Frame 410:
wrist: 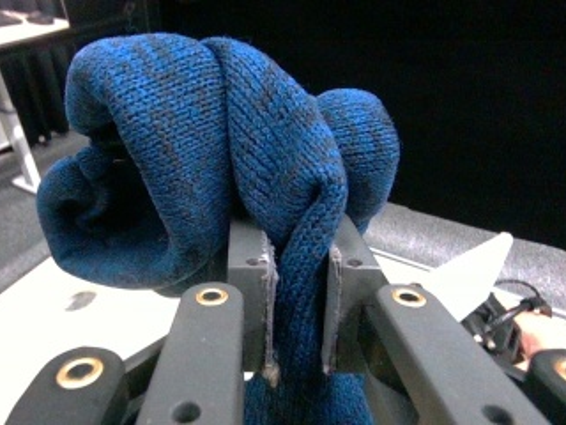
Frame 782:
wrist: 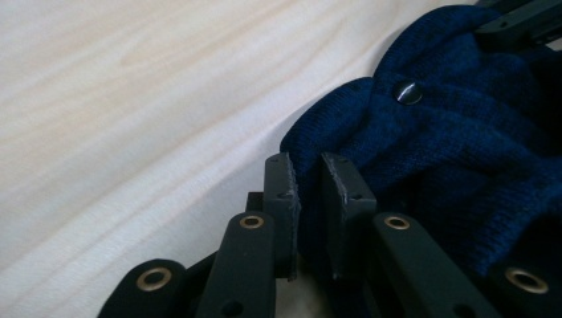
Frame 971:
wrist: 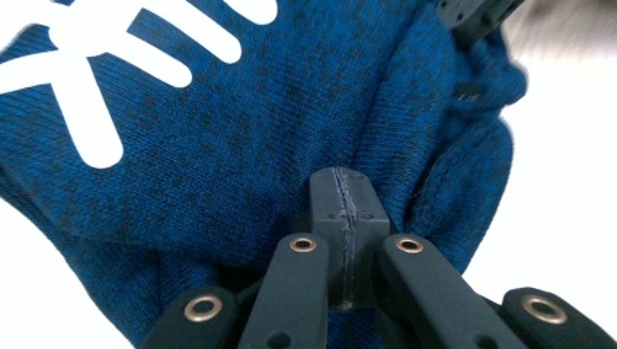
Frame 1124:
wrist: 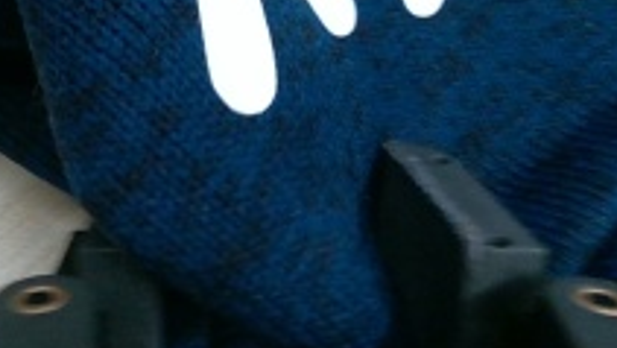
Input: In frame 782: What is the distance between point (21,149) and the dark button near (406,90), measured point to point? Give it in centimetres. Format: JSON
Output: {"answer_cm": 15.4}
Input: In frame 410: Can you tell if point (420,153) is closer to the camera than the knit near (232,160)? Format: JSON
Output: {"answer": false}
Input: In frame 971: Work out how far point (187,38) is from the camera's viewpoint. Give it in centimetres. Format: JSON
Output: {"answer_cm": 13.4}
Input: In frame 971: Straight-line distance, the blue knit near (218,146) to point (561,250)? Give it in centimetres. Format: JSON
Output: {"answer_cm": 14.8}
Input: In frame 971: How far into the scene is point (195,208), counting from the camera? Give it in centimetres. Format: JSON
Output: {"answer_cm": 10.7}
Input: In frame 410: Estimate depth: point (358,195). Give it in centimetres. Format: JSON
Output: {"answer_cm": 10.6}
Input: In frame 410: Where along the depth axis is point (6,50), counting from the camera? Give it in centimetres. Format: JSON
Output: {"answer_cm": 103.5}
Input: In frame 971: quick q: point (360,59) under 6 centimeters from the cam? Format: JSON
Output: {"answer": false}
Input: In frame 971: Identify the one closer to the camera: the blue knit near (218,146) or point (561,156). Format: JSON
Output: {"answer": "blue knit near (218,146)"}
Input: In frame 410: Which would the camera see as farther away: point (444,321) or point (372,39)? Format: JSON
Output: {"answer": "point (372,39)"}
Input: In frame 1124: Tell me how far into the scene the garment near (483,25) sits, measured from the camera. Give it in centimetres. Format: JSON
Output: {"answer_cm": 12.1}
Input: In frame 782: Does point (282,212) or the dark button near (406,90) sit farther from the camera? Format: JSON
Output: {"answer": "dark button near (406,90)"}
